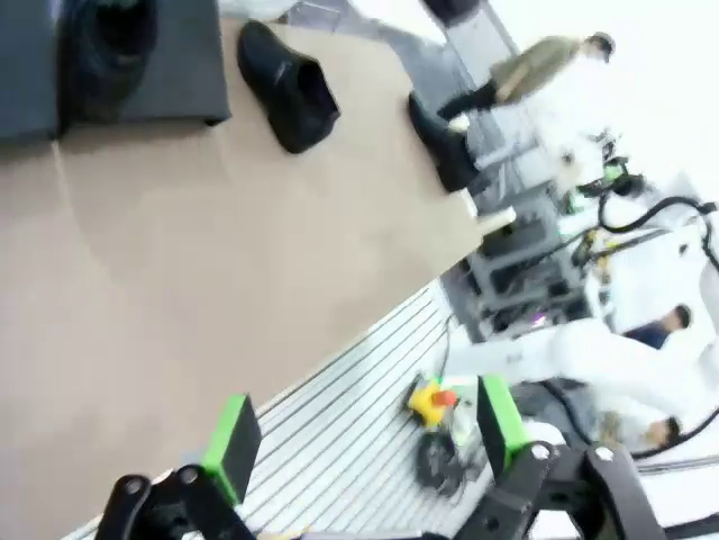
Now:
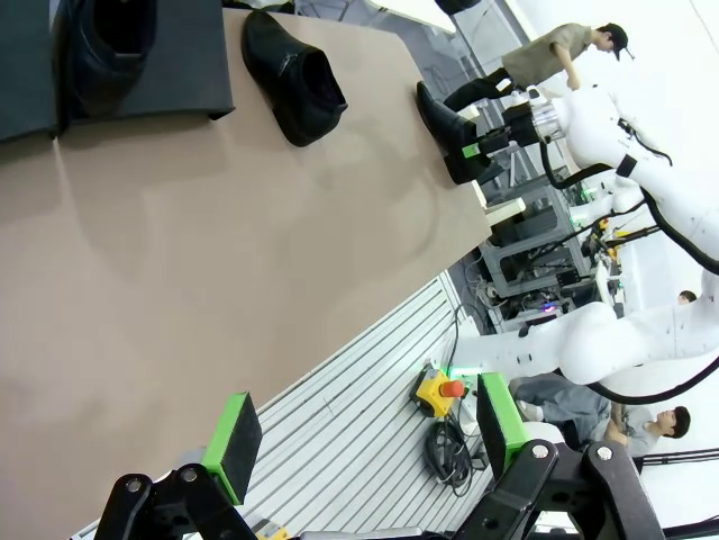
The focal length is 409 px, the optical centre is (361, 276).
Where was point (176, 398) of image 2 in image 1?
[172, 403]
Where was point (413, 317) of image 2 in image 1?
[406, 326]
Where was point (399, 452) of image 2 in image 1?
[392, 462]
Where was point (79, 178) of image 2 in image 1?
[77, 181]
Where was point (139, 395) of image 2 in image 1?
[135, 399]
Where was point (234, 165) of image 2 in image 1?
[230, 172]
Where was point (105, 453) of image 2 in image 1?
[100, 457]
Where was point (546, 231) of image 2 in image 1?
[535, 243]
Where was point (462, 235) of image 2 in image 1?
[453, 243]
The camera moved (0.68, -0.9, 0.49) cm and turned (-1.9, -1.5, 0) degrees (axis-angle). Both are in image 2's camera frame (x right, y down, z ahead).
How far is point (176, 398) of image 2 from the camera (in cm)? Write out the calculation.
In image 1: (172, 403)
Lens distortion: too large to triangulate
Estimated depth ≈ 39.7 cm
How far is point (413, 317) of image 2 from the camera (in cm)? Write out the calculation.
In image 1: (406, 326)
Lens distortion: small
Without the rotation = (406, 326) rotated by (1.9, 1.5, 0) degrees = (417, 312)
Shift in y = 312 - 317 = -5 px, too small to triangulate
Estimated depth ≈ 92.5 cm
